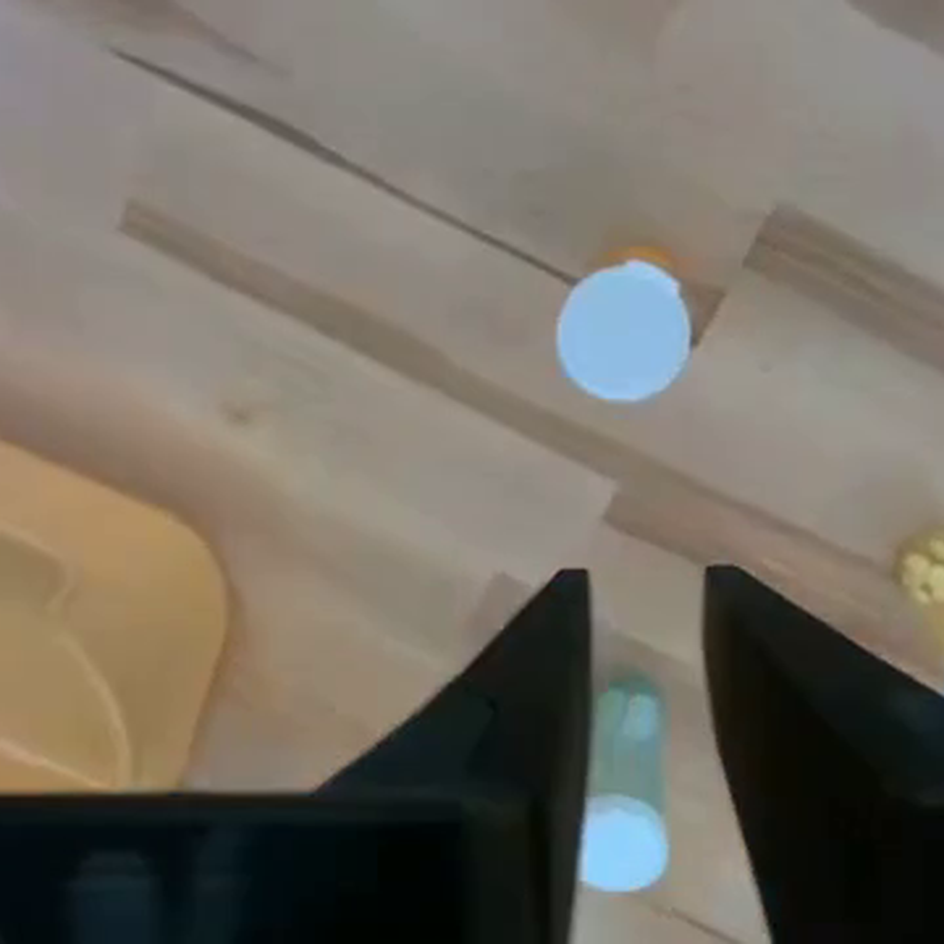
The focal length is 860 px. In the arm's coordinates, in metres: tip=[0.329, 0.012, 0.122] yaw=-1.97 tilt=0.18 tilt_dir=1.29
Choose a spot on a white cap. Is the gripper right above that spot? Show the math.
White cap: pixel (625, 329)
Going straight down, the gripper lands at: (712, 352)
Offset right in the image ~ -0.016 m
Offset up in the image ~ 0.019 m
Image right, in the arm's axes = (cos(yaw), sin(yaw)) = (cos(-1.97), sin(-1.97)) = (-0.389, -0.921)
Image up, in the arm's axes = (-sin(yaw), cos(yaw)) = (0.921, -0.389)
Move = offset right * image right + offset up * image up = -0.016 * (-0.389, -0.921) + 0.019 * (0.921, -0.389) = (0.024, 0.007) m
Goal = tip + move = (0.329, 0.012) + (0.024, 0.007) = (0.353, 0.019) m
Length of the move = sqrt(0.024**2 + 0.007**2) = 0.025 m
Lined up (within 0.02 m)? 0.025 >= 0.02, so no
